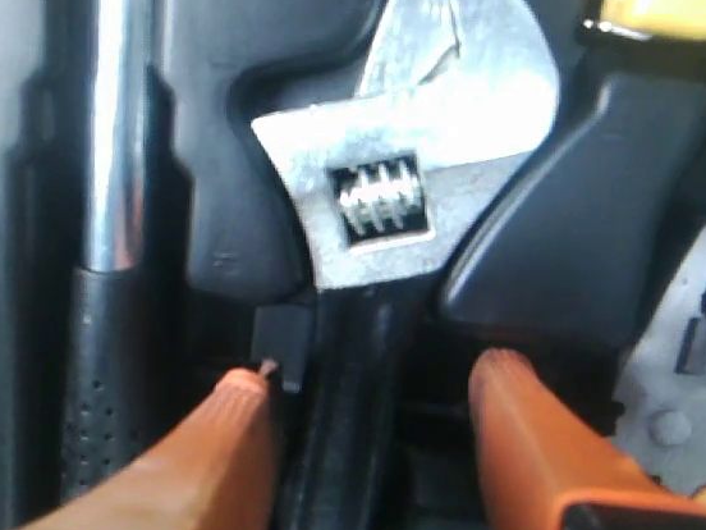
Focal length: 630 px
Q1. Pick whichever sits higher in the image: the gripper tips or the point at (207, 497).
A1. The gripper tips

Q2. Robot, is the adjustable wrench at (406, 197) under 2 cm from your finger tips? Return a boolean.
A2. False

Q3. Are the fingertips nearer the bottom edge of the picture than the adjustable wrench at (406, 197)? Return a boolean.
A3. True

